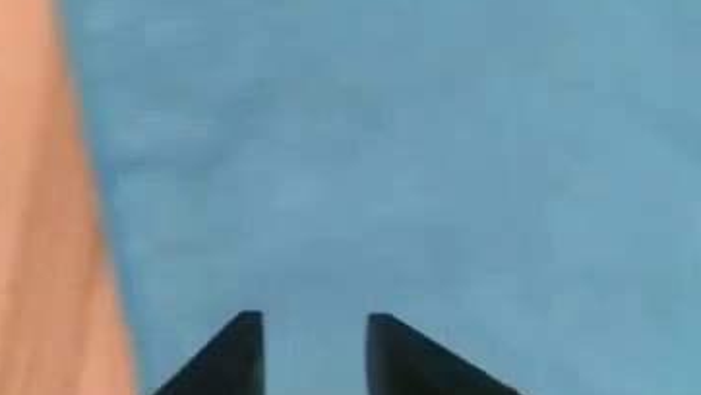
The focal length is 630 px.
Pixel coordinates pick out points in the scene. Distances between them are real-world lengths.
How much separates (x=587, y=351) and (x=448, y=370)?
0.11 m

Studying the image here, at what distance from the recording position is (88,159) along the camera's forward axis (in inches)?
6.52

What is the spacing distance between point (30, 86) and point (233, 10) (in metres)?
0.06

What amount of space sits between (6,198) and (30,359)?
4.7 centimetres

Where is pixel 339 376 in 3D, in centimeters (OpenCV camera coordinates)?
(-0.3, 5.0, 17.4)

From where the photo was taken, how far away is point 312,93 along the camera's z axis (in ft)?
0.55

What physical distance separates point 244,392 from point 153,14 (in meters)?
0.12

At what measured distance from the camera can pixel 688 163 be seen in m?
0.18

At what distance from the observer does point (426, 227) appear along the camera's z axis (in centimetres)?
17.3

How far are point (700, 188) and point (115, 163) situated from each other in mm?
155

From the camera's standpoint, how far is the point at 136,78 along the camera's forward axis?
0.540 ft

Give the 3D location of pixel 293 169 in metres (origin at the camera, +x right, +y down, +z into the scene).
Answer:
(-0.016, -0.007, 0.169)

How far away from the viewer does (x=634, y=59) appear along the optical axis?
173 millimetres

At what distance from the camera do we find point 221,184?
0.552ft

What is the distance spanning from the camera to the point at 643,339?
0.587 ft

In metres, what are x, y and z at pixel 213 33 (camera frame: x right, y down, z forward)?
(-0.036, -0.043, 0.165)

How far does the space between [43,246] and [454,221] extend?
0.372 ft

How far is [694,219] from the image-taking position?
0.18m
